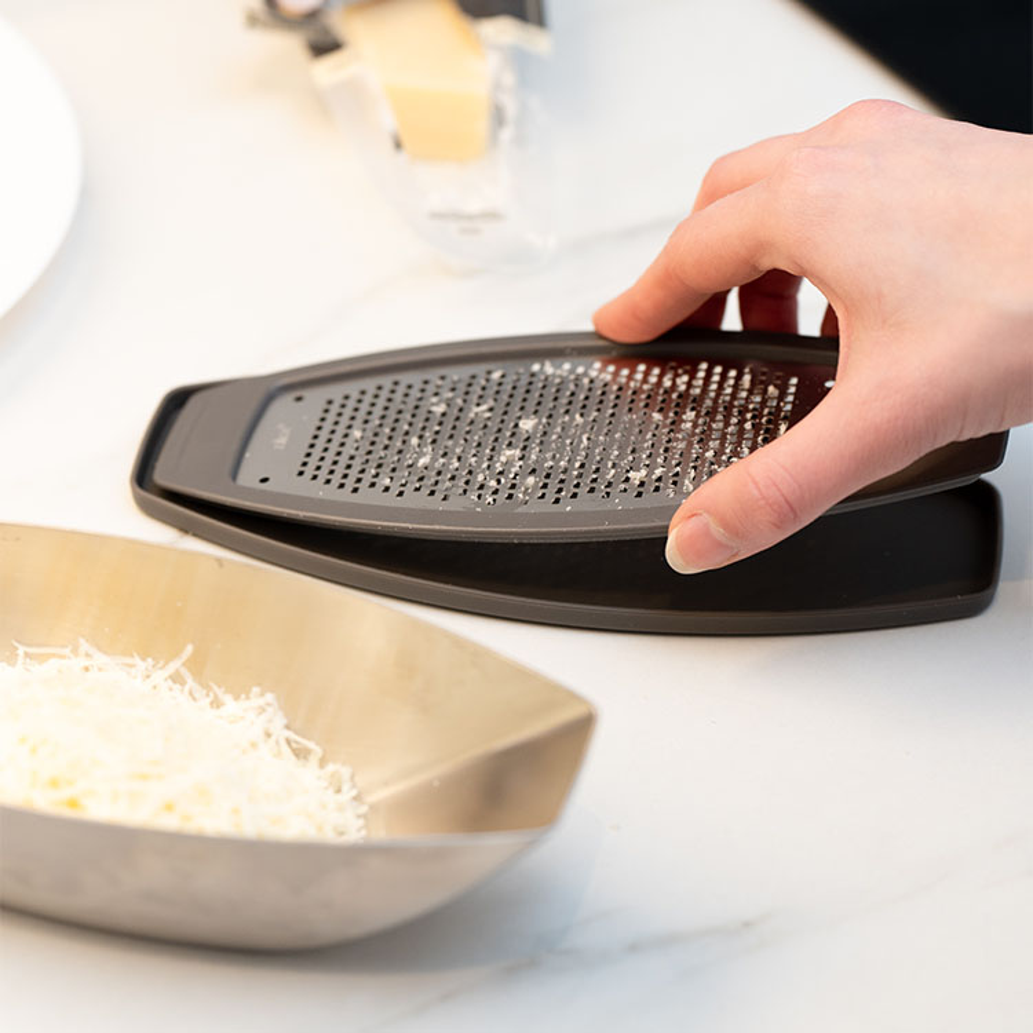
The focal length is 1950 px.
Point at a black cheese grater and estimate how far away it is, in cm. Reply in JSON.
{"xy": [559, 482], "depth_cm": 44.8}
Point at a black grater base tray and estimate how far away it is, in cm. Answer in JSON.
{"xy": [635, 575], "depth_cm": 45.7}
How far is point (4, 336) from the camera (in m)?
0.541
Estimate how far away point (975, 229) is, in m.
0.411
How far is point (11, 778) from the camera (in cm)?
38.8
